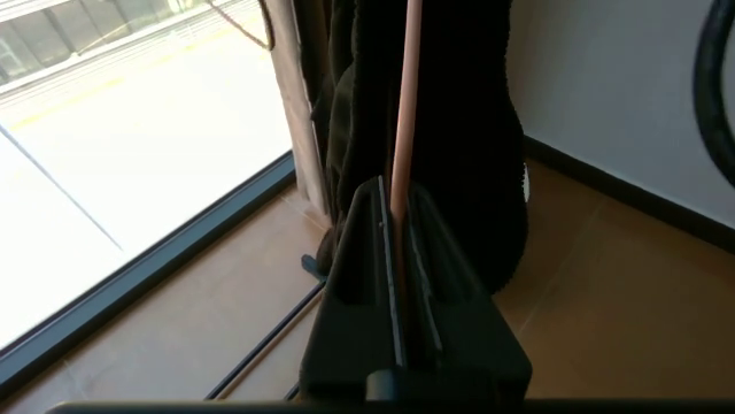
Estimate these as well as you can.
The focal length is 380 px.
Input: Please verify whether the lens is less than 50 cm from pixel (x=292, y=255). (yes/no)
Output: No
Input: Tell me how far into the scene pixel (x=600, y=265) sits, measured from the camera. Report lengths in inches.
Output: Approx. 46.9 in
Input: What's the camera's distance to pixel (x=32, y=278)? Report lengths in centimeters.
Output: Approx. 102.3 cm
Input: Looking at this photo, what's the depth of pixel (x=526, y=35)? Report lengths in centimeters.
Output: Approx. 127.3 cm
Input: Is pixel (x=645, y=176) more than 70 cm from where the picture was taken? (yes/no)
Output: Yes
